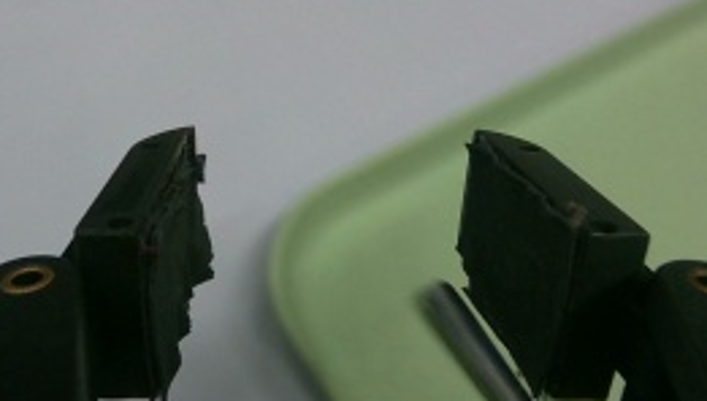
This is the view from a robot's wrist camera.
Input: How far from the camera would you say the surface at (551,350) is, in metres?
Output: Approximately 0.084 metres.
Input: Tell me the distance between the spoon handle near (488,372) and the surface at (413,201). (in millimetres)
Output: It's about 55 millimetres.
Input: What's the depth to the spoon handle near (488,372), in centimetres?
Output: Roughly 15.8 centimetres.
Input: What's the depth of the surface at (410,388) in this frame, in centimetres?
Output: It's 15.4 centimetres away.
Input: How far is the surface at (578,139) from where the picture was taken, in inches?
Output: Maybe 8.3 inches.
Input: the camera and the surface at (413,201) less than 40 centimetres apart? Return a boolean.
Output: true
